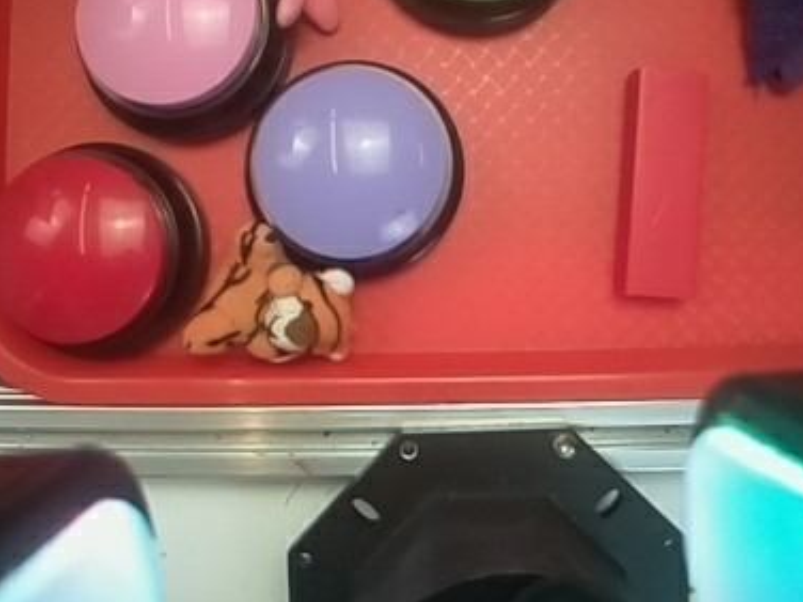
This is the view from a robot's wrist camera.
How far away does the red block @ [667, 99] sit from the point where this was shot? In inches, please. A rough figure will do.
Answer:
around 11 in
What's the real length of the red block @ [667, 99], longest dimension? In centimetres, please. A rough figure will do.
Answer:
around 9 cm
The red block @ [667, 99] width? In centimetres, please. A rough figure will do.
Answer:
around 3 cm
